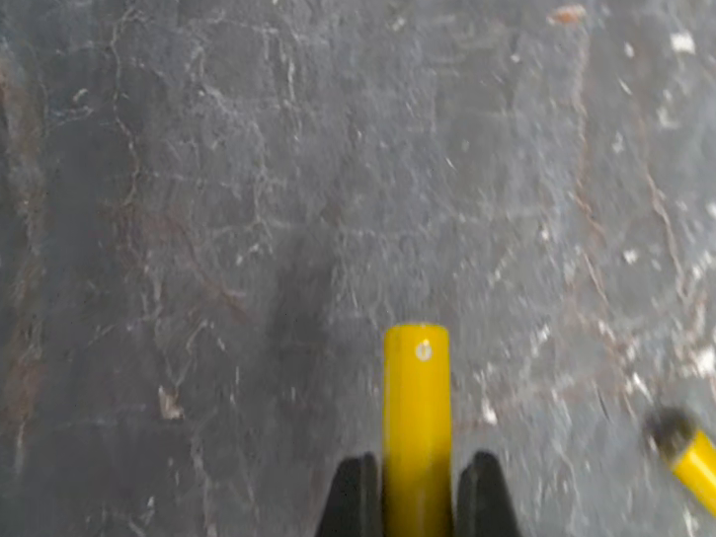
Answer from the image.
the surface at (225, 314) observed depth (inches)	6.7
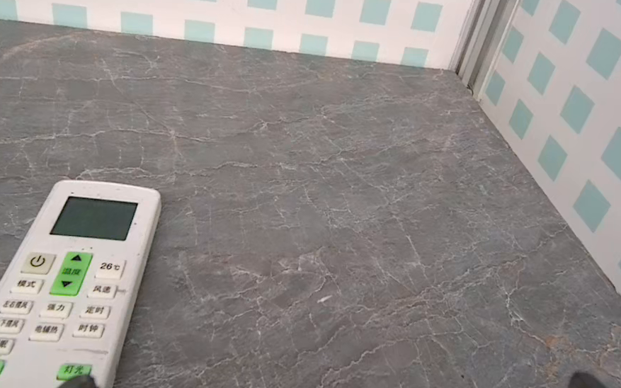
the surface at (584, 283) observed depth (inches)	12.0
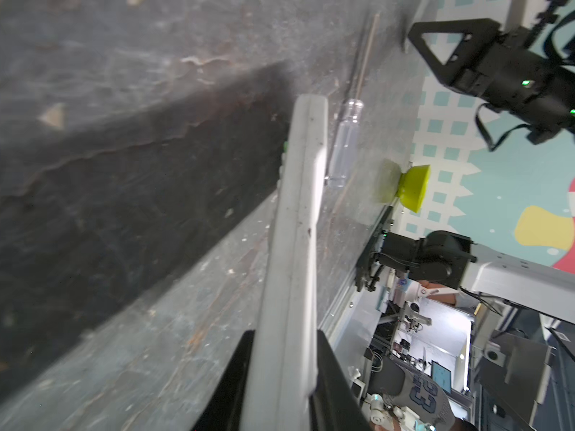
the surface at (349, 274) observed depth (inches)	15.3
